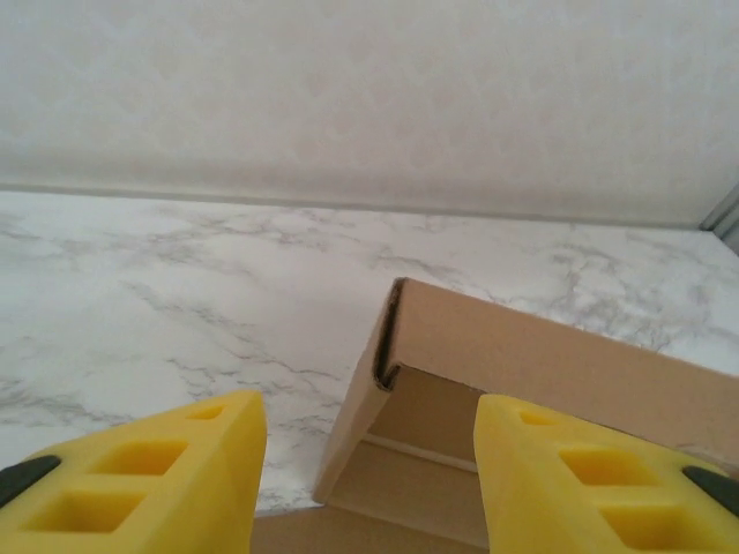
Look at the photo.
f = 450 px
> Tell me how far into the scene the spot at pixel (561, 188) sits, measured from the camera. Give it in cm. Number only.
58
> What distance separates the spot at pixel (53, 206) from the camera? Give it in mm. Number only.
397
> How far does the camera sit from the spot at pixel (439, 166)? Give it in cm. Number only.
51
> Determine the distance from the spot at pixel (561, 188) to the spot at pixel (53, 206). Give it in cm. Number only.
56
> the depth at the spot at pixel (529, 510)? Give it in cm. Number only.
7
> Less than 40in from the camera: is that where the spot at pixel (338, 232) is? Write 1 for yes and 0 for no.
1
